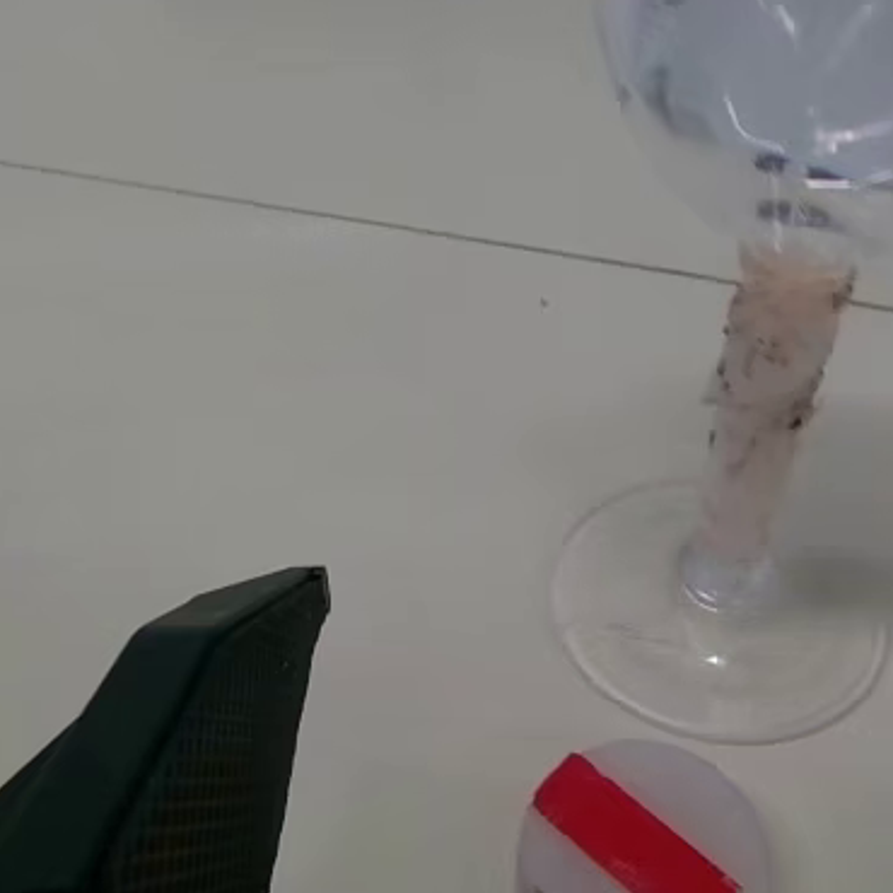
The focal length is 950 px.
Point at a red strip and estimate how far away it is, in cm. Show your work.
Location: (592, 809)
Edges: (610, 874), (657, 819)
Size in the image = √((657 - 610)² + (874 - 819)²) = 72 px
Physical size ≈ 1.2 cm
Distance = focal length × physical size / size in the image = 950 × 1.2 / 72 = 15.8 cm
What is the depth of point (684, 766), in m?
0.174
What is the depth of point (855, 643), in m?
0.203
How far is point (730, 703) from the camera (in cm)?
18.9
